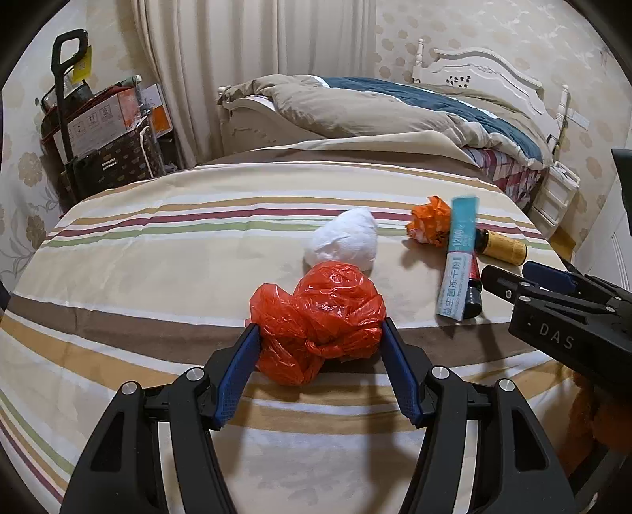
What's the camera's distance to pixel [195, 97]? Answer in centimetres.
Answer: About 125.7 cm.
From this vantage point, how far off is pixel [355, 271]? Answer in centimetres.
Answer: About 12.0 cm.
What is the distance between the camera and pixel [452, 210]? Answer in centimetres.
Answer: About 16.3 cm.
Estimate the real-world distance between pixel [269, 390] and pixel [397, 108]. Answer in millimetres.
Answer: About 534 mm.
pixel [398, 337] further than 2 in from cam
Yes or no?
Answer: Yes.
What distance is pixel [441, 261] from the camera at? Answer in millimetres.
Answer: About 185 mm.
